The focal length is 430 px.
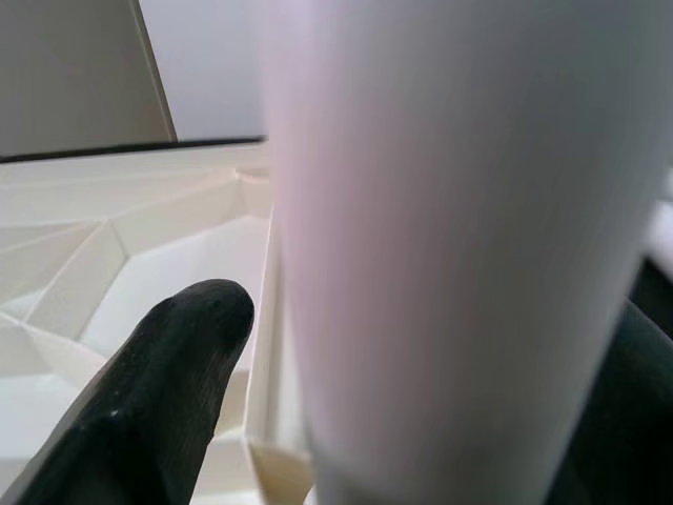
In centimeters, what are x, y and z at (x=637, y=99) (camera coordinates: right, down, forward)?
(5.4, -2.7, 7.6)

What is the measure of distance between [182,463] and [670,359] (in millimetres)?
76

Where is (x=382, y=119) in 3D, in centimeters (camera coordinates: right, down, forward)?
(0.8, -2.4, 7.8)

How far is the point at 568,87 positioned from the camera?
7.4 cm

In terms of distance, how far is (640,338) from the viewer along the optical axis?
0.238 feet

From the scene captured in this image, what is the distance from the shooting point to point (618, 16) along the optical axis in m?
0.076

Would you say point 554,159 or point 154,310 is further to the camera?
point 154,310

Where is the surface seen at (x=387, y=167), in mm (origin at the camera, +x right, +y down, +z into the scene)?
(9, -15, 79)

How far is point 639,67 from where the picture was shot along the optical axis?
0.231 ft

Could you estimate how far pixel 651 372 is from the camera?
63mm

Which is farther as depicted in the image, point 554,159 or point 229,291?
point 229,291

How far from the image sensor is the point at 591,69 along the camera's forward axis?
0.071 metres

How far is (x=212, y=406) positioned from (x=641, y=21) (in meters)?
0.098

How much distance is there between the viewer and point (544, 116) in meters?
0.075

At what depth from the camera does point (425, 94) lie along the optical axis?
0.071m

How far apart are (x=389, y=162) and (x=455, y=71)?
1.9 centimetres

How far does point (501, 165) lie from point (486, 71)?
0.016m

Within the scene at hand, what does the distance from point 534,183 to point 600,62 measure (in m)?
0.022

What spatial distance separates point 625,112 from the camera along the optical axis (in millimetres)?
69
